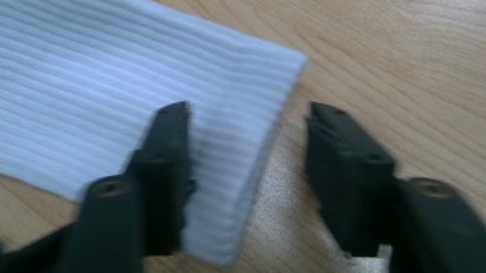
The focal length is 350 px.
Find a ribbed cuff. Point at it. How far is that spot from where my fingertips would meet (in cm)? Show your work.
Where the fingertips would meet: at (245, 131), depth ≈ 11.2 cm
Ribbed cuff: at (77, 56), depth ≈ 10.8 cm
Ahead = object depth - fingertip depth = 10.8 - 11.2 = -0.4 cm
Right of the fingertips ≈ -5.3 cm
Down from the fingertips ≈ -2.4 cm
Straight-line distance = √(ahead² + right² + down²) = √((-0.4)² + (-5.3)² + (-2.4)²) = 5.8 cm
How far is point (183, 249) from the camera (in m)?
0.102
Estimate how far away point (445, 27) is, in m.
0.127
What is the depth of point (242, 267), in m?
0.100
